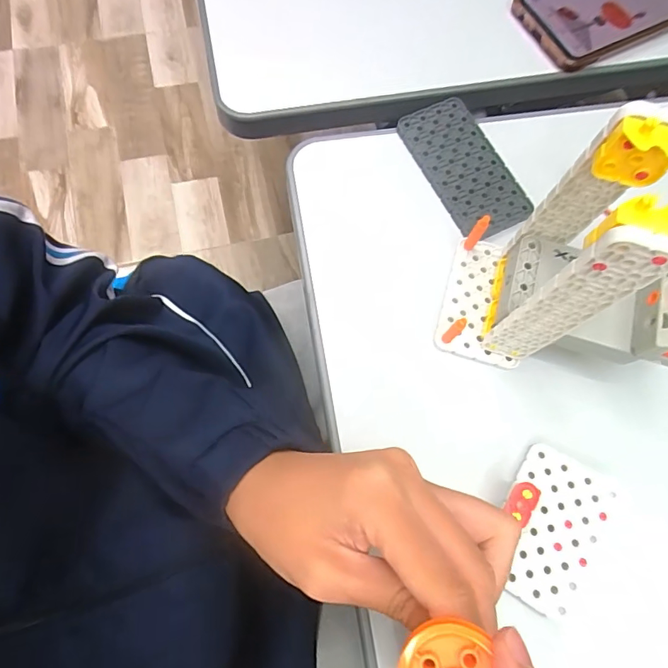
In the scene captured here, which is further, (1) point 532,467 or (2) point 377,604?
(1) point 532,467

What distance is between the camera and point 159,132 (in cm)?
103.8

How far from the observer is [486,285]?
0.28 meters

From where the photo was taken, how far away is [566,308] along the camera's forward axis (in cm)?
20.1

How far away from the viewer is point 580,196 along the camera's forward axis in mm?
213

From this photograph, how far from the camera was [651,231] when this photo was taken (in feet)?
0.49

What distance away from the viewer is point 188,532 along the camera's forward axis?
0.903 feet

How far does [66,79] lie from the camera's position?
1072 mm

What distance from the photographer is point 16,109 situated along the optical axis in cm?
102.7

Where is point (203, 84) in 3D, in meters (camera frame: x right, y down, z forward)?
(-0.304, -0.583, 1.084)

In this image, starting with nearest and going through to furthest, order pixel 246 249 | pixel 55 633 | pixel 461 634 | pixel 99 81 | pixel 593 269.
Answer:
pixel 461 634, pixel 593 269, pixel 55 633, pixel 246 249, pixel 99 81

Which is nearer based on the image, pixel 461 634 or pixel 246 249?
pixel 461 634

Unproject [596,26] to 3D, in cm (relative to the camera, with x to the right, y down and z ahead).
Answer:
(18.9, -22.1, 33.4)

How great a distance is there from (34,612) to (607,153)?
1.049 feet

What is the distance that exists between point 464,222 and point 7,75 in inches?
48.13

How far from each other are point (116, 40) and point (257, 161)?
1.542 feet

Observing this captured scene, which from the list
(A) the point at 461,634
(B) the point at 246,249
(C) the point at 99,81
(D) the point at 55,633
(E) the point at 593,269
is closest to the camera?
(A) the point at 461,634

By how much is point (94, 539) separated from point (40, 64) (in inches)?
48.08

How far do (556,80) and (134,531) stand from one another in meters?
0.41

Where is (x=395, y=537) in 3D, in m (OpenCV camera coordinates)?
(0.022, 0.072, 0.163)

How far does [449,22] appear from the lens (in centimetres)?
51.7

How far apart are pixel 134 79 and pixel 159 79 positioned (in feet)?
0.19

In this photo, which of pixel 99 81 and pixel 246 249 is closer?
pixel 246 249
